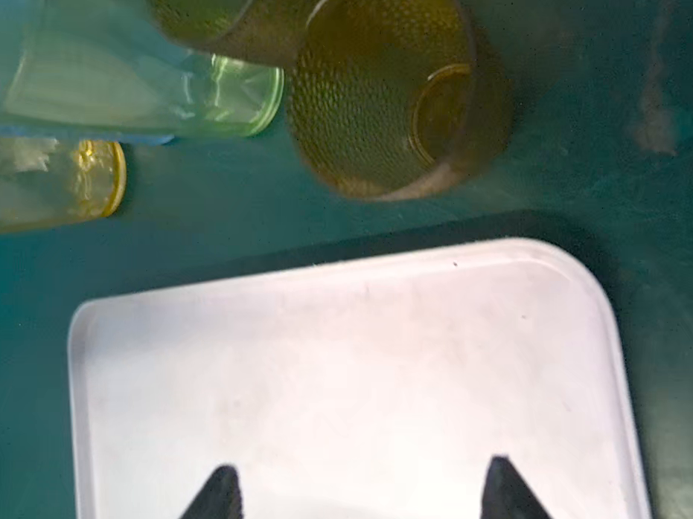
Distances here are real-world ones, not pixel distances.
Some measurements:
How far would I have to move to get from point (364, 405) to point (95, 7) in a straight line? ~20.3 cm.
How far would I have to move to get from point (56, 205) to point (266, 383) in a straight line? ~18.6 cm.
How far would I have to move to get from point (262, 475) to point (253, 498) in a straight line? ~1.6 cm.
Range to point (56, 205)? ~34.1 cm.
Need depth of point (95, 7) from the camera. ~18.3 cm.
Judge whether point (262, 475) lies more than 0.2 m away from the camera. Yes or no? Yes.
